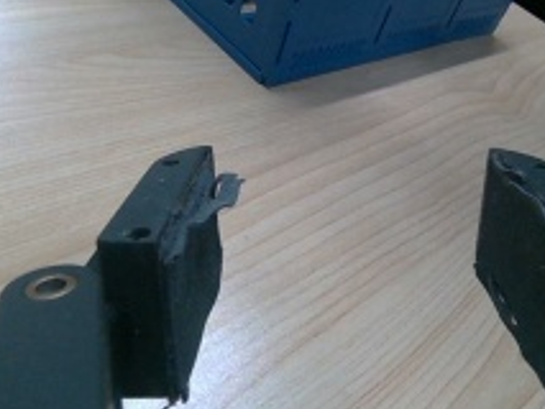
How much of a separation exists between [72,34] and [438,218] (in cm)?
20.7

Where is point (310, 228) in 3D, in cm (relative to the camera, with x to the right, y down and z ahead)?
(1.7, 1.0, 23.8)

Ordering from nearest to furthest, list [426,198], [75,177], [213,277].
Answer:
[213,277] < [75,177] < [426,198]

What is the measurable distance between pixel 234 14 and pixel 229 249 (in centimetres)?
14.8

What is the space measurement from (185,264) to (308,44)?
0.781 ft

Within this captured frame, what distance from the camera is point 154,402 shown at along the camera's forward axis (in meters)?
0.171

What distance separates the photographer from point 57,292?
0.077 metres

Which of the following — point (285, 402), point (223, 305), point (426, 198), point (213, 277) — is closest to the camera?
point (213, 277)

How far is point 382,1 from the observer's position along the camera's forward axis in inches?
12.40

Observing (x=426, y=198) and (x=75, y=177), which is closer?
(x=75, y=177)

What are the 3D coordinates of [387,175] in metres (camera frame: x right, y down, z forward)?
(0.059, -0.015, 0.277)

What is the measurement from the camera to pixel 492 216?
0.107 meters

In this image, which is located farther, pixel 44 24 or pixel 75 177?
pixel 44 24

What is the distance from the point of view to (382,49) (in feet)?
1.152

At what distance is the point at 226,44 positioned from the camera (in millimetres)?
314

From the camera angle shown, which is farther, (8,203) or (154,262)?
(8,203)

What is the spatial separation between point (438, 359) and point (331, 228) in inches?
2.76

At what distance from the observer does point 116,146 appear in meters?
0.243

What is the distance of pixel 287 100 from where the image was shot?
30.0 centimetres

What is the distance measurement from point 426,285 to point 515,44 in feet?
0.971

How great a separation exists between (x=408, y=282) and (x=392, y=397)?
2.13 inches

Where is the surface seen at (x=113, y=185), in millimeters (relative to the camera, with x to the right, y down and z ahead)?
(-63, -8, 228)

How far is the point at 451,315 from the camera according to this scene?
0.224m
